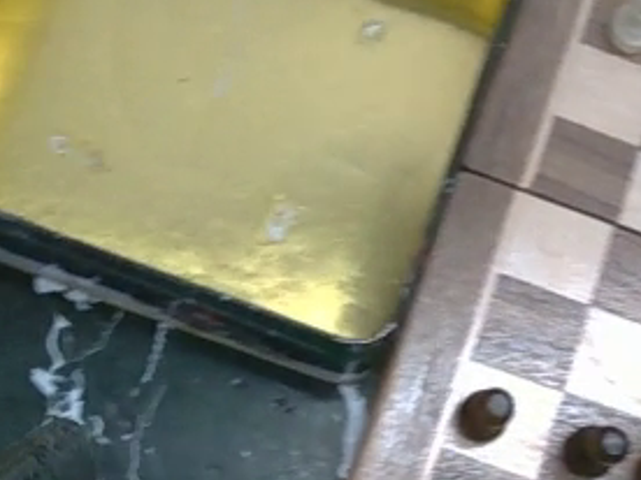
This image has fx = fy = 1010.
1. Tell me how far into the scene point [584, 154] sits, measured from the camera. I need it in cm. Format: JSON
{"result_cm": 32.9}
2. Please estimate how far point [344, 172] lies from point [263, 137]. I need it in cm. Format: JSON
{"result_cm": 3.0}
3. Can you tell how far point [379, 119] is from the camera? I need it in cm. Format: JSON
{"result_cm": 35.5}
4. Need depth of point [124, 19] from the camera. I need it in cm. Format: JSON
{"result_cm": 36.3}
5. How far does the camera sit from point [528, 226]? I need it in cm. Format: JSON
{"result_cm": 32.1}
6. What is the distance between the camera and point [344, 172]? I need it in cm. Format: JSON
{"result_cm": 34.8}
